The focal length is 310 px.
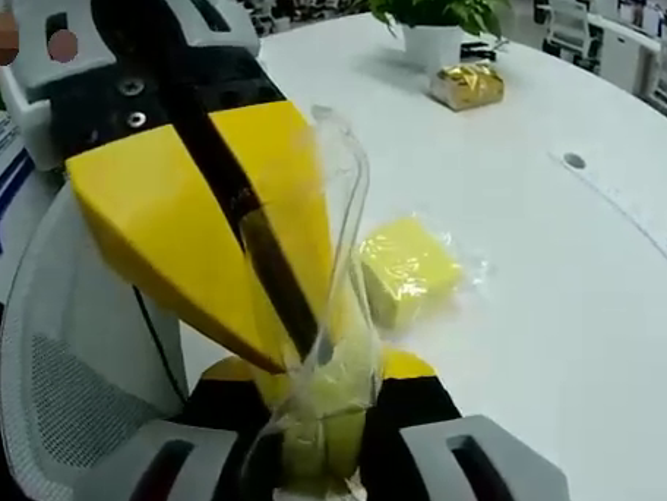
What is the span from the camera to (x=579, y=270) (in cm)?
26.5

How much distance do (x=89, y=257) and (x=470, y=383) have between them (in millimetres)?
425

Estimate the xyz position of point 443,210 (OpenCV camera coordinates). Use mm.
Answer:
(136, -47, 361)

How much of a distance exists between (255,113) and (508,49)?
1.153m

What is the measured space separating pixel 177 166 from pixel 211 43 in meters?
0.041

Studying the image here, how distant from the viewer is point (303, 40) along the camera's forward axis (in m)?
1.189

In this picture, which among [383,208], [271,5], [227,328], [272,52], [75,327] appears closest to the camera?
[227,328]

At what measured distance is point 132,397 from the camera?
0.237m

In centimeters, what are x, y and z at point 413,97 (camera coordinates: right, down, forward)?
(17.2, -31.6, 57.6)

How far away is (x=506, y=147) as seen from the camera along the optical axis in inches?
16.61

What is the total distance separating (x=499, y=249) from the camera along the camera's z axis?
309 millimetres

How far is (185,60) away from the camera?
55 millimetres

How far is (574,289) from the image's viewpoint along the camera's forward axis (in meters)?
0.254

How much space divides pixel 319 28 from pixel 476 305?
1.676 meters

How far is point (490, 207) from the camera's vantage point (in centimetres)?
35.0

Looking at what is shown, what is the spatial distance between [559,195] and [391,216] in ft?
0.804

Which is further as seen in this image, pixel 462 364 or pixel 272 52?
pixel 272 52

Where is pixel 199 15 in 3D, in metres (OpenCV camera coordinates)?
(-0.037, -0.065, 0.062)

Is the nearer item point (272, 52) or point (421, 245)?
point (421, 245)

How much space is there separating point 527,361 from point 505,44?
111.6 cm

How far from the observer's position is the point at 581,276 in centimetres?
26.0

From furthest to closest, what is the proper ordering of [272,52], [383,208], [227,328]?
[272,52]
[383,208]
[227,328]

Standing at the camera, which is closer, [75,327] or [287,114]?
[287,114]
